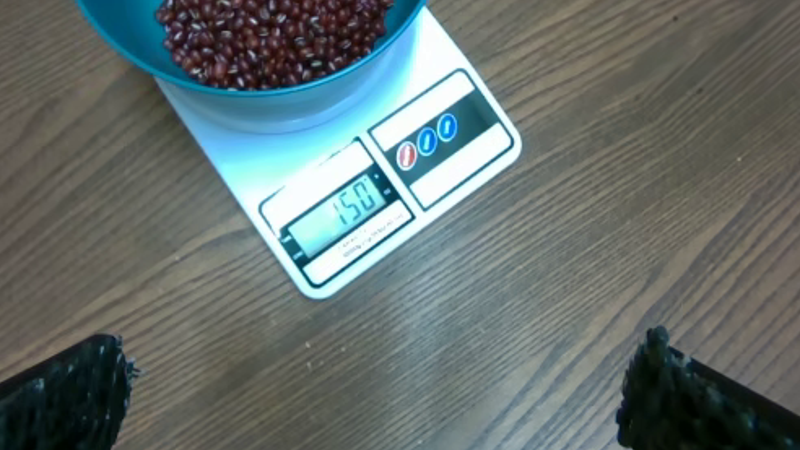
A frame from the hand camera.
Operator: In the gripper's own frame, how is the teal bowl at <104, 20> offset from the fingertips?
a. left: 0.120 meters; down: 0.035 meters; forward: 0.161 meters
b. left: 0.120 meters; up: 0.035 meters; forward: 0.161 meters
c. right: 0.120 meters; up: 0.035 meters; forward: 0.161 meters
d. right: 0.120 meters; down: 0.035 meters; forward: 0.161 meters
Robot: b
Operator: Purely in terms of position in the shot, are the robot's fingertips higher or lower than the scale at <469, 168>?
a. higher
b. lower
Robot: b
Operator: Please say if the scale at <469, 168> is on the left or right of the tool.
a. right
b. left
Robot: a
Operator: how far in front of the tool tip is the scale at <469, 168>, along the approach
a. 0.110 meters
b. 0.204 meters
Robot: b
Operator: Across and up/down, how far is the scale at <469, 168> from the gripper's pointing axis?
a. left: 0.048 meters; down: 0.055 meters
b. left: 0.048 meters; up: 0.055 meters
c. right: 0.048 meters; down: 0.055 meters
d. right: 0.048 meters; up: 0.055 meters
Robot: c
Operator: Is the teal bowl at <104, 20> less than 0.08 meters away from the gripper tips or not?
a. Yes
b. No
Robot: b
